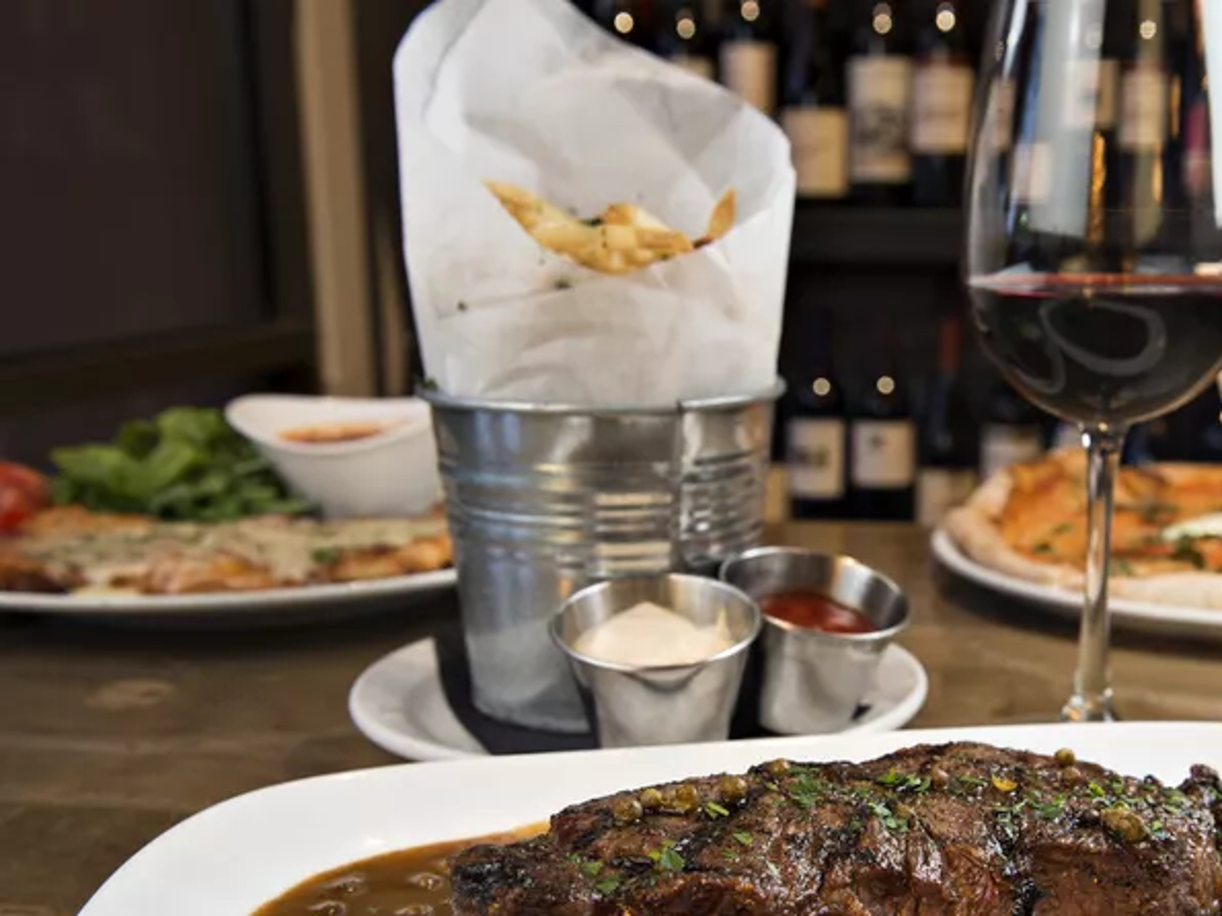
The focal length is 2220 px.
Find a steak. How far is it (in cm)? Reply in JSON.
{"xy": [838, 886], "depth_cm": 57.9}
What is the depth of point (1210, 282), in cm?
70.2
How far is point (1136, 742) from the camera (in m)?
0.690
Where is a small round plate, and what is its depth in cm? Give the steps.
Location: (442, 738)
Endpoints: (348, 709), (927, 693)
Apparent size = sqrt((927 - 348)^2 + (709 - 693)^2) = 579 px
Actual size: about 19.8 cm
Distance from the camera = focal length * actual size / apparent size = 2220 * 19.8 / 579 = 75.9 cm
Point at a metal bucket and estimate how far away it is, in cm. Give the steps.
Location: (586, 520)
Endpoints: (463, 615), (779, 385)
Apparent size = sqrt((779 - 463)^2 + (615 - 385)^2) = 391 px
Actual size: about 13.1 cm
Distance from the camera = focal length * actual size / apparent size = 2220 * 13.1 / 391 = 74.4 cm
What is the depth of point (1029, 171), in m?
0.695
